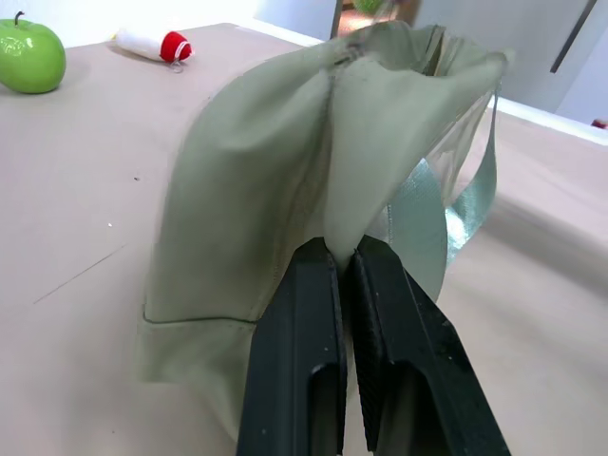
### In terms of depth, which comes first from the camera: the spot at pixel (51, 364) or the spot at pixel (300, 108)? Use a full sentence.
Measured from the camera, the closer of the spot at pixel (51, 364) and the spot at pixel (300, 108) is the spot at pixel (300, 108).

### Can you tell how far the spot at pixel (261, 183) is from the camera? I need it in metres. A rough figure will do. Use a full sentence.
Relative to the camera, the spot at pixel (261, 183) sits at a depth of 0.10 m.

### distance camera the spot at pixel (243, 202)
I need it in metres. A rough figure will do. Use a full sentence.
In camera coordinates, the spot at pixel (243, 202) has a depth of 0.10 m.

